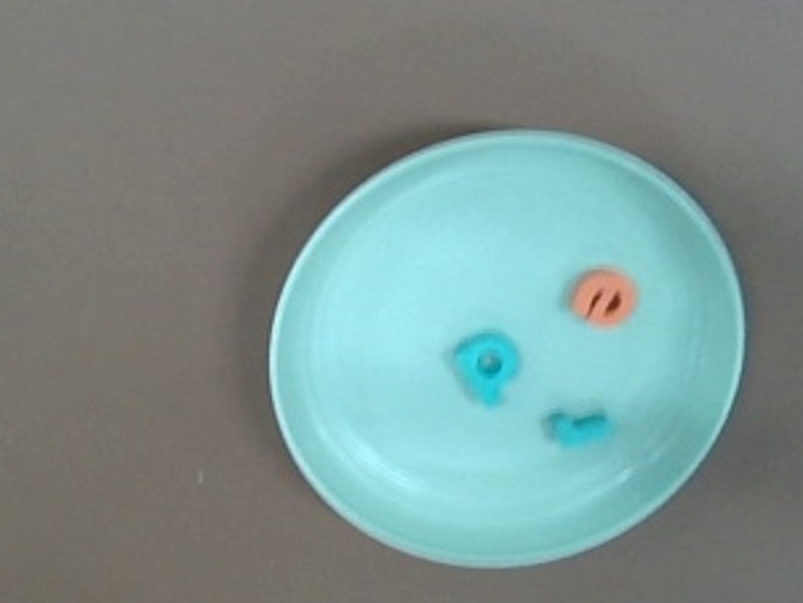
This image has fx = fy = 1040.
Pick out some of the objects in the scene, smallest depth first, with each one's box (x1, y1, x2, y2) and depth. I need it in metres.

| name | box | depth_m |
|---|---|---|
| orange plastic number | [571, 267, 638, 328] | 0.437 |
| blue plastic number | [454, 331, 520, 408] | 0.452 |
| light turquoise plate | [269, 131, 744, 566] | 0.462 |

